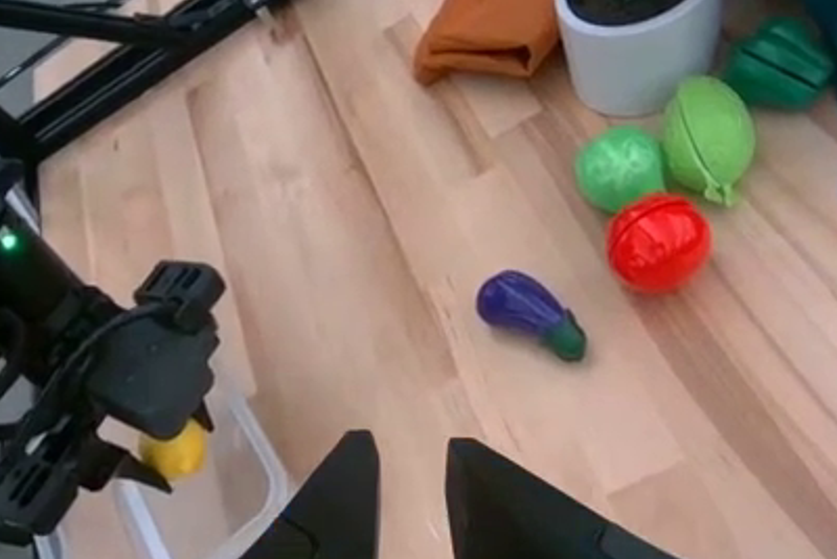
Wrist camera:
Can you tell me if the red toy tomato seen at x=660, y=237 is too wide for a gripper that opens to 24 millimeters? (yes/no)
Yes.

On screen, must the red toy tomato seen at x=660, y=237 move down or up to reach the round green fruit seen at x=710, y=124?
up

